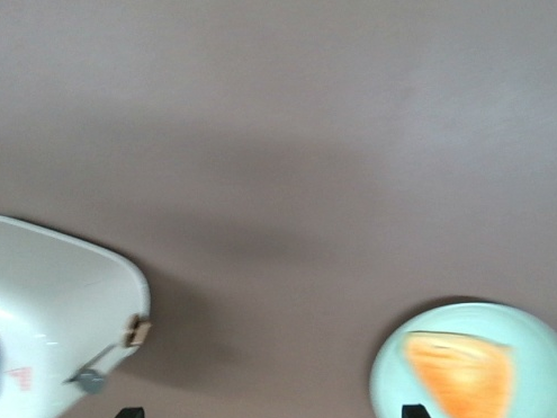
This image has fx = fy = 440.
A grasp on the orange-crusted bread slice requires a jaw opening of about 10 cm.
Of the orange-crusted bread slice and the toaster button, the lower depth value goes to the toaster button.
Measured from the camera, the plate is 48 cm away.
